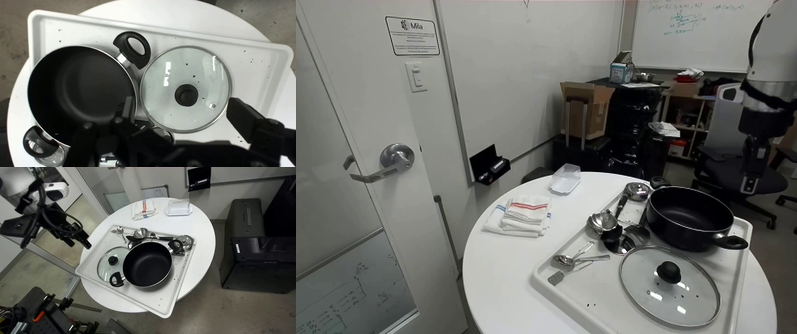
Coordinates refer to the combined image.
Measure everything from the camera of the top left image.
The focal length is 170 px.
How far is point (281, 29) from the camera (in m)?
1.220
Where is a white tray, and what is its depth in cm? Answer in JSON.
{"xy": [208, 38], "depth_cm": 43.1}
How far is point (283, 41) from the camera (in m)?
1.240
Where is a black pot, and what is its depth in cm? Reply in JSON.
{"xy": [90, 81], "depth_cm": 50.3}
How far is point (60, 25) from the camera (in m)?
0.465
